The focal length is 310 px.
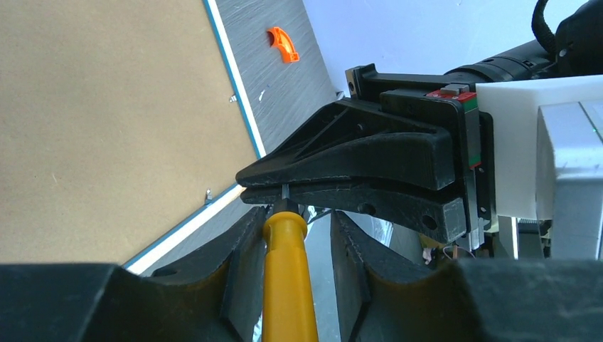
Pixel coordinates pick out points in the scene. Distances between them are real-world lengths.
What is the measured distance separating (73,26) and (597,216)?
39.4 cm

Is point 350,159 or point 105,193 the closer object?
point 350,159

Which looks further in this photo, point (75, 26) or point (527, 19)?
point (527, 19)

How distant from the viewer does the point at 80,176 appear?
28.8cm

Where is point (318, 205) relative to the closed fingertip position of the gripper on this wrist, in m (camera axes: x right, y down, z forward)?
(0.012, 0.001, 0.025)

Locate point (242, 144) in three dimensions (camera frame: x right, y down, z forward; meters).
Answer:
(-0.093, -0.044, 0.486)

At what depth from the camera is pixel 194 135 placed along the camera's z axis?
405 mm

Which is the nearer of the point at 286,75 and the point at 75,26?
the point at 75,26

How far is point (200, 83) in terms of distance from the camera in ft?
1.389

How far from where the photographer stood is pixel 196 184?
403 mm

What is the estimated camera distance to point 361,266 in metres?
0.075

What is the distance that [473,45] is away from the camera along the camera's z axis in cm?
65.5

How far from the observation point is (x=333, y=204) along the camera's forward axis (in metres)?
0.171

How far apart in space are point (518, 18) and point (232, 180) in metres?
0.631

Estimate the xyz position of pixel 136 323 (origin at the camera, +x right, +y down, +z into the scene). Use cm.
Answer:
(-1.9, 1.8, 3.6)

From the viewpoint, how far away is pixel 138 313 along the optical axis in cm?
3.6

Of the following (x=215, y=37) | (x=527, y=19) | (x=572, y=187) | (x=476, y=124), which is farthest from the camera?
(x=527, y=19)

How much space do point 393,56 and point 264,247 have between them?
71.3 cm

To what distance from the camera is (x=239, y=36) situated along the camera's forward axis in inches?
19.97

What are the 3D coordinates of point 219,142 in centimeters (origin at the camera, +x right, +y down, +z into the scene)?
(-11.8, -4.3, 44.3)

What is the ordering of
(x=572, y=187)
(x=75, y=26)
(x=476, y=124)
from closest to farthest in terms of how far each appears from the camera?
(x=572, y=187) → (x=476, y=124) → (x=75, y=26)

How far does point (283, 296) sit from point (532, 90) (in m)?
0.112

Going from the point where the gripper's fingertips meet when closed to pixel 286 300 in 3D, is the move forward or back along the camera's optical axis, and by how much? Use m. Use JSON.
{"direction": "back", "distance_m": 0.059}

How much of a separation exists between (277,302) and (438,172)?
3.14 inches

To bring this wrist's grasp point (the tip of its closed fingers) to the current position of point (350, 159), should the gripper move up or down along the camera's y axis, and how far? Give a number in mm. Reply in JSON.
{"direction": "up", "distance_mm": 24}

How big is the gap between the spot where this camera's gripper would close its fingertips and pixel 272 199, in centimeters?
3.6

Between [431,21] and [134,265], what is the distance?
699mm
